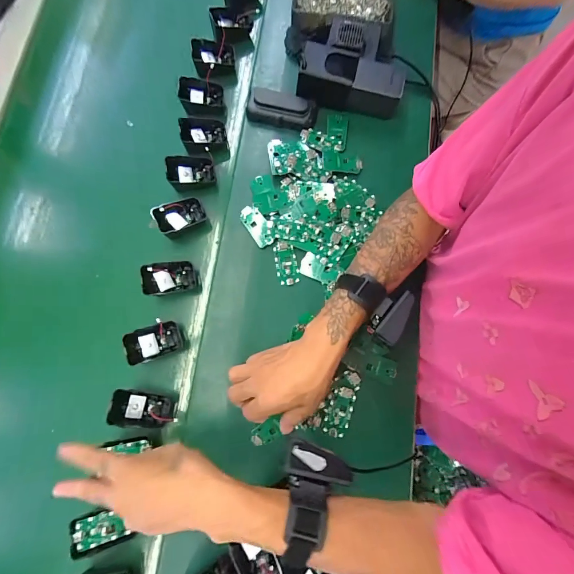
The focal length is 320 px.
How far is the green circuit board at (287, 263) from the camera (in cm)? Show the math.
Endpoints: (283, 240), (290, 286)
Actual size: about 6.6 cm
Apparent size = sqrt((290 - 283)^2 + (286 - 240)^2) = 47 px
Distance = focal length * actual size / apparent size = 320 * 6.6 / 47 = 44.9 cm
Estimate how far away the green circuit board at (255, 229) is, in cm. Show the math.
Endpoints: (245, 206), (272, 244)
Actual size: about 6.6 cm
Apparent size = sqrt((272 - 245)^2 + (244 - 206)^2) = 47 px
Distance = focal length * actual size / apparent size = 320 * 6.6 / 47 = 44.9 cm
